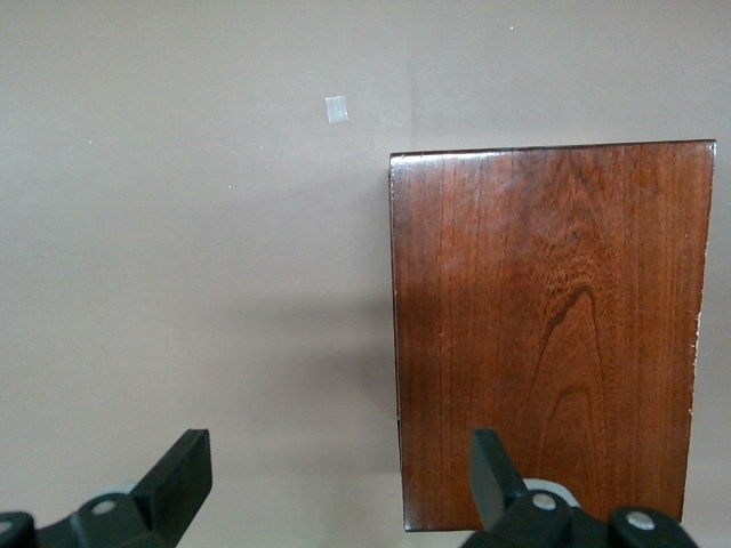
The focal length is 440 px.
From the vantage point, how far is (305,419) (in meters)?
0.614

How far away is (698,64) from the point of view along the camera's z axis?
20.61 inches

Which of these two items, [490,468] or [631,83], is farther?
[631,83]

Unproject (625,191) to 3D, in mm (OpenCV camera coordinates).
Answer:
(204, -70, 349)

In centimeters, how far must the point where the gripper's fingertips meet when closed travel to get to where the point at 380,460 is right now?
50.0

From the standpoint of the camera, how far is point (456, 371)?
37.9cm

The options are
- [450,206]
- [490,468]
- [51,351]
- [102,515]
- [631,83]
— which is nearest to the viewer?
[102,515]

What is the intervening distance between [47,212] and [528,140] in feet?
2.035

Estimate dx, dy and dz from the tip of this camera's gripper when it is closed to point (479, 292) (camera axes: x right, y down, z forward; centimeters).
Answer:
(10.1, -5.1, 20.2)

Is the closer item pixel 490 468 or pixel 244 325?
pixel 490 468

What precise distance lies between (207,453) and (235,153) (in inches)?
18.47

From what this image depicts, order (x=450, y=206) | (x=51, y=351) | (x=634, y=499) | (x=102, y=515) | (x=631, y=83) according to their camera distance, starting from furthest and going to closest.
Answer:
(x=51, y=351)
(x=631, y=83)
(x=634, y=499)
(x=450, y=206)
(x=102, y=515)

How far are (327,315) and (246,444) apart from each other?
0.223m

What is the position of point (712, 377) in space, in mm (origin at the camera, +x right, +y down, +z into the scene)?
(466, 134, 596)

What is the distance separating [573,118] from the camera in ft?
1.763

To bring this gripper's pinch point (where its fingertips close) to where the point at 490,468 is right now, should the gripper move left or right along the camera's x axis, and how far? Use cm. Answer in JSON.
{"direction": "right", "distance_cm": 4.5}

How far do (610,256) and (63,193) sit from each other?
632 millimetres

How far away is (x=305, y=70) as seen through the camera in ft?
1.748

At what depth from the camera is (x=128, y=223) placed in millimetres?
570

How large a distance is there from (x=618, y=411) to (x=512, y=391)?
96 mm

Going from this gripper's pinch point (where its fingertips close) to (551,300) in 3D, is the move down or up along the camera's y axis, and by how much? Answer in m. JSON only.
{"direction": "up", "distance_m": 0.044}

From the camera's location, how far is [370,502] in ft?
2.086

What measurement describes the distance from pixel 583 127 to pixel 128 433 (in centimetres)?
73.3

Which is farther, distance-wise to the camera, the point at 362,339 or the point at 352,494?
the point at 352,494

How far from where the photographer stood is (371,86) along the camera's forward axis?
21.07 inches

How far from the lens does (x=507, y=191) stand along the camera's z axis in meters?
0.351

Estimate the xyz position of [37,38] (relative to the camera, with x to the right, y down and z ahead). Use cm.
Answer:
(-40.0, -29.1, 53.1)
